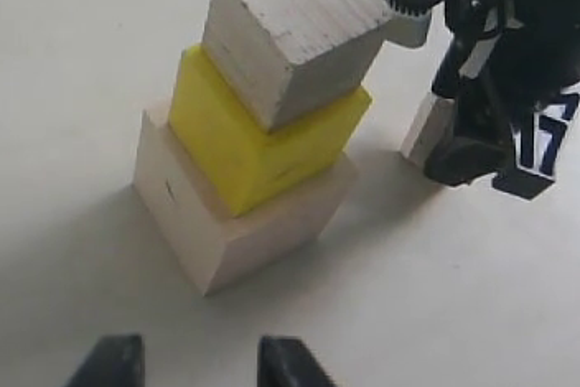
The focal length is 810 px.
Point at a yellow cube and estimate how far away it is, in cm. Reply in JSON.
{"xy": [249, 167], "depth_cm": 33.8}
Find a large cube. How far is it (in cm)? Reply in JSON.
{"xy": [294, 28], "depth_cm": 29.2}
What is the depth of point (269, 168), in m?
0.343
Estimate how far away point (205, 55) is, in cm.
33.8
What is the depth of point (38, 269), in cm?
43.7
